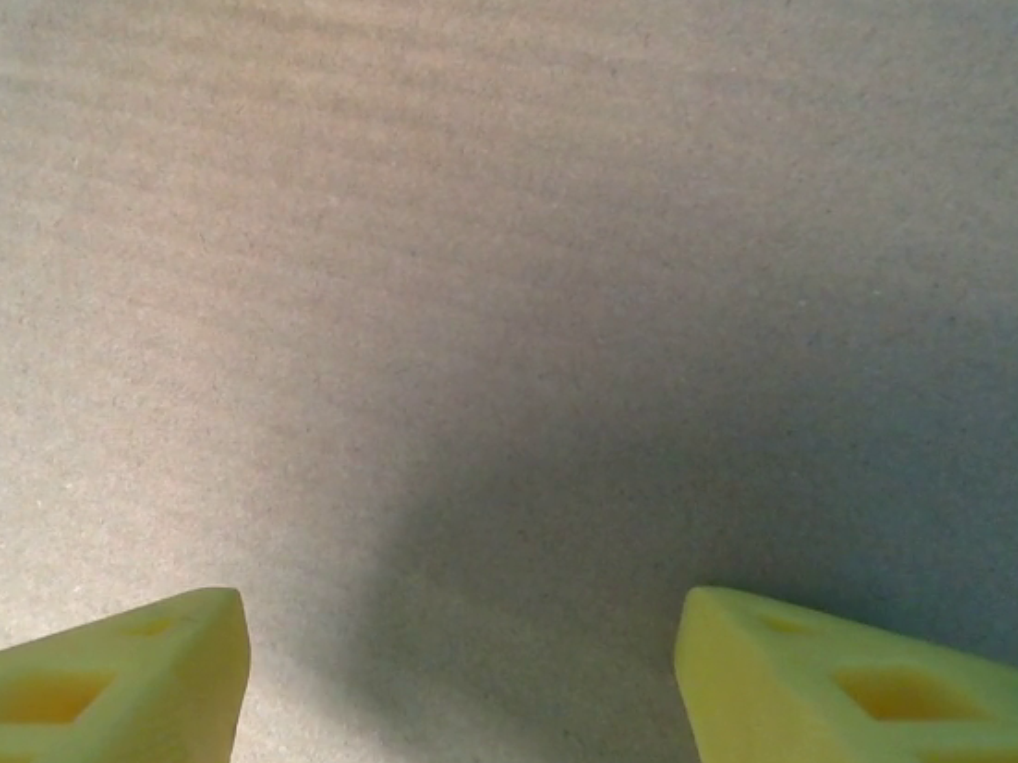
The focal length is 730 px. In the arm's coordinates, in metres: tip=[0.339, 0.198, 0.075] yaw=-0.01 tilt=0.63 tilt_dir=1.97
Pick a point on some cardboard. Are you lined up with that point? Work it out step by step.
Cardboard: at (451, 181)
Where the gripper would land if lowered vertically: (485, 604)
Offset right in the image: about -0.004 m
Offset up in the image: about 0.063 m
Image right, in the arm's axes = (cos(yaw), sin(yaw)) = (cos(-0.01), sin(-0.01)) = (1.000, -0.010)
Image up, in the arm's axes = (-sin(yaw), cos(yaw)) = (0.010, 1.000)
Move = offset right * image right + offset up * image up = -0.004 * (1.000, -0.010) + 0.063 * (0.010, 1.000) = (-0.003, 0.063) m
Goal = tip + move = (0.339, 0.198) + (-0.003, 0.063) = (0.336, 0.261) m
Distance to move = sqrt((-0.003)^2 + 0.063^2) = 0.063 m
Lined up (within 0.02 m)? 0.063 >= 0.02, so no
